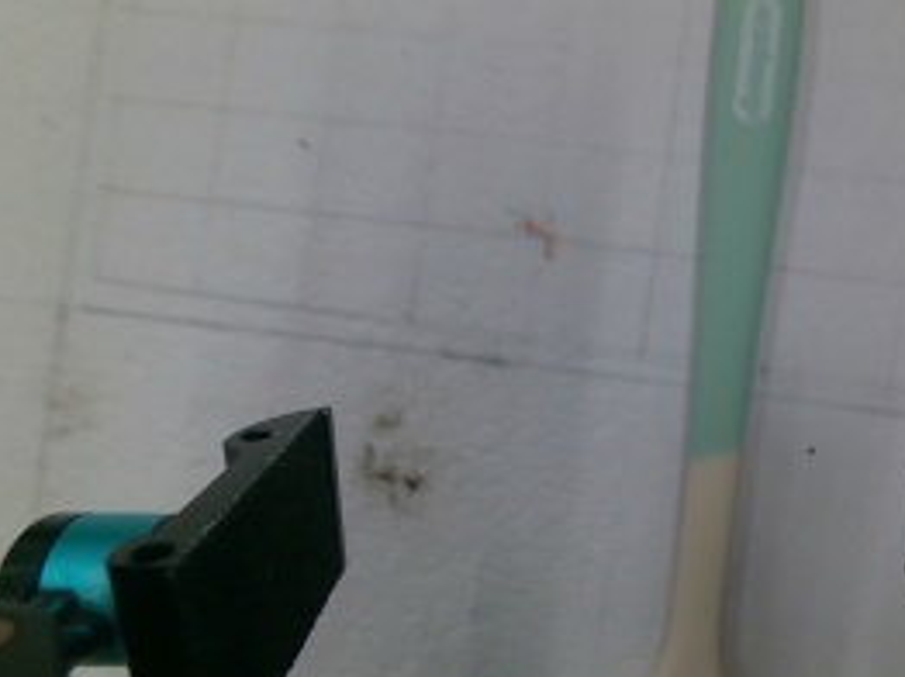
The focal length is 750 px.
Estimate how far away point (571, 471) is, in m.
0.15
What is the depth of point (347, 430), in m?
0.15
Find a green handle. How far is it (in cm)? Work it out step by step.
Pixel: (747, 164)
Endpoints: (698, 225), (770, 232)
Size in pixels = √((770 − 698)² + (232 − 225)²) = 72 px
True size ≈ 1.4 cm
Distance = focal length × true size ÷ size in pixels = 750 × 1.4 ÷ 72 = 14.6 cm
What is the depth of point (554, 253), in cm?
15.1
